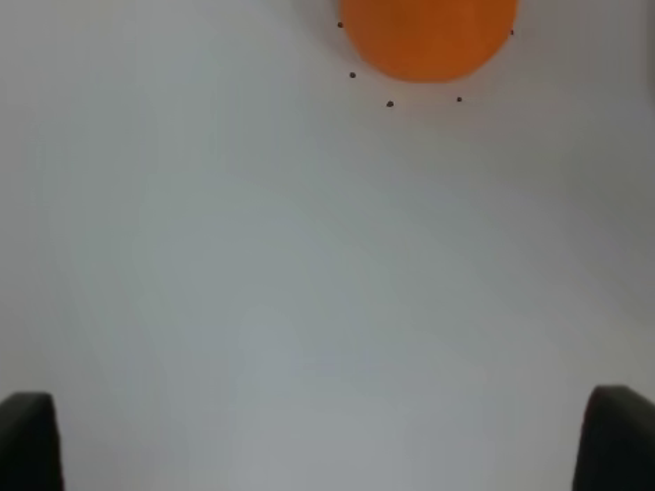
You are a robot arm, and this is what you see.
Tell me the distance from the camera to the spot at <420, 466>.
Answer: 386 millimetres
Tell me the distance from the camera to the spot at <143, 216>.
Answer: 398 millimetres
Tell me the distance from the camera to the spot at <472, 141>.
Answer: 411 millimetres
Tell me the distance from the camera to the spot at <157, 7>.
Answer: 415 millimetres
